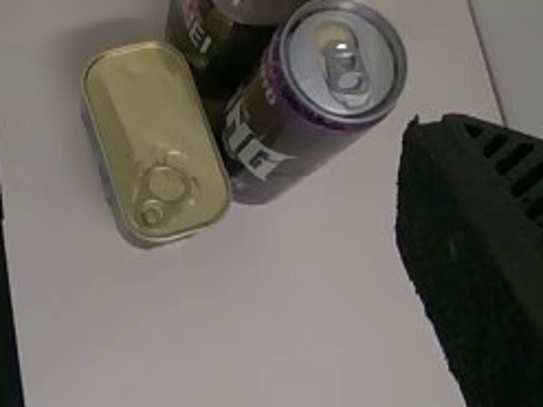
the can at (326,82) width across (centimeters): 5
